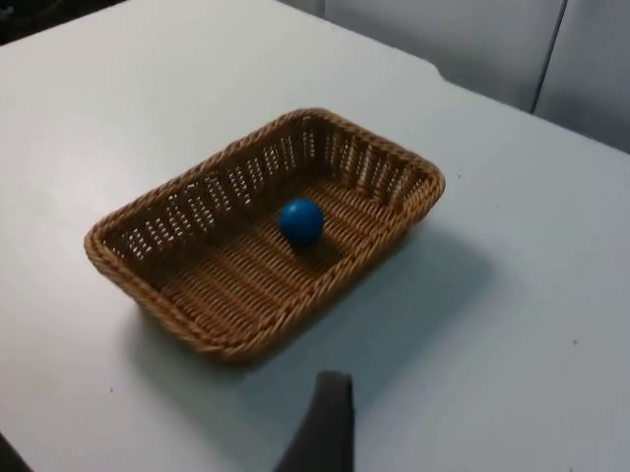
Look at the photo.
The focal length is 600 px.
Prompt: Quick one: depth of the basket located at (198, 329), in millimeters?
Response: It's 433 millimeters away.

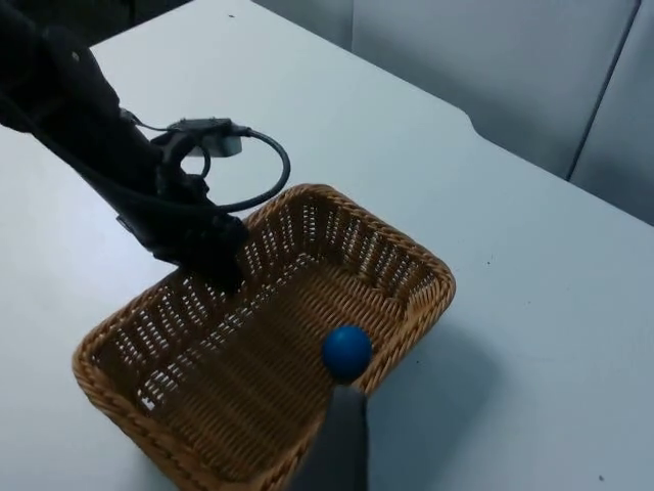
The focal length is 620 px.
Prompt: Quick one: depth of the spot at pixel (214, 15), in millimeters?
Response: It's 978 millimeters away.

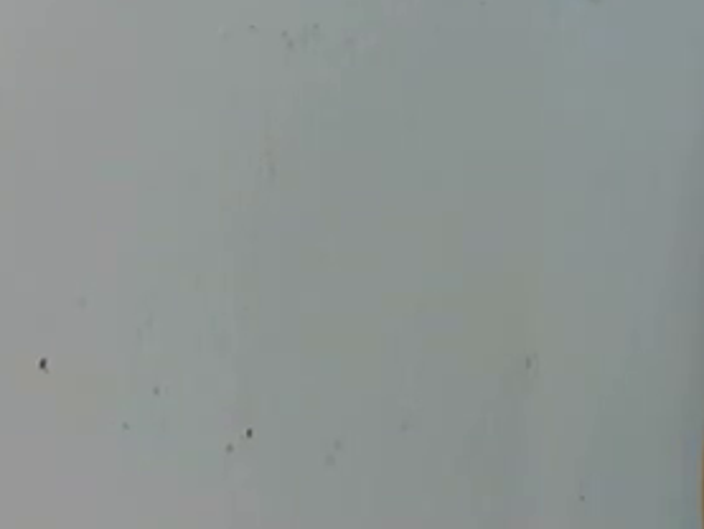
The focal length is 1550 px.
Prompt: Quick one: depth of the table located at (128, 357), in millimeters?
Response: It's 225 millimeters away.

